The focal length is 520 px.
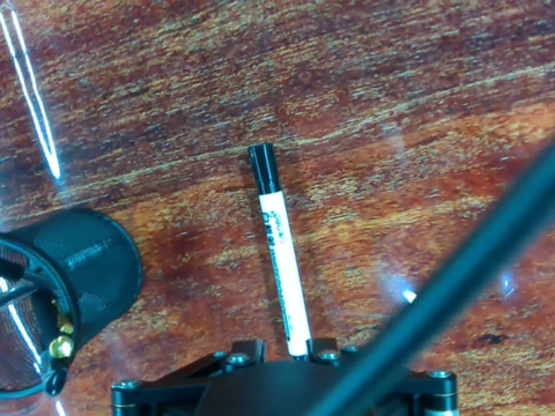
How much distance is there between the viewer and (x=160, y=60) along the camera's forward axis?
0.34 metres

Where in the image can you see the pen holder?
(29, 302)

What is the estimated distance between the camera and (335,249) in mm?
342

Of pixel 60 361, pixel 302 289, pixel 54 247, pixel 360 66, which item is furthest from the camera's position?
pixel 302 289

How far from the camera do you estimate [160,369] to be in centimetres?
37.7

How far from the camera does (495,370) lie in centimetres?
33.8

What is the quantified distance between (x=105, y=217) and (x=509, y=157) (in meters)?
0.27

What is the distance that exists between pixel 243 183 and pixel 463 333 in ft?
0.57

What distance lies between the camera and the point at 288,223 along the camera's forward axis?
334 mm

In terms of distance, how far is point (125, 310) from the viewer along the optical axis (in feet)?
1.20

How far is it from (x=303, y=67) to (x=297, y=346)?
17.9cm

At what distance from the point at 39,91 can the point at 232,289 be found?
18.5 centimetres

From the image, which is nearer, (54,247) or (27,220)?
(54,247)

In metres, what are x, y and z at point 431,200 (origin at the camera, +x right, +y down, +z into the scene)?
(0.097, -0.005, 0.326)

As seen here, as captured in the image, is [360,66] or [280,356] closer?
[360,66]

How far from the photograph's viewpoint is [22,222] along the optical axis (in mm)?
375

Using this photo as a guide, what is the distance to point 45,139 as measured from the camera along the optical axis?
36.1 centimetres

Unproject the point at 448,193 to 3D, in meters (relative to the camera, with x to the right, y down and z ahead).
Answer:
(0.106, -0.009, 0.323)
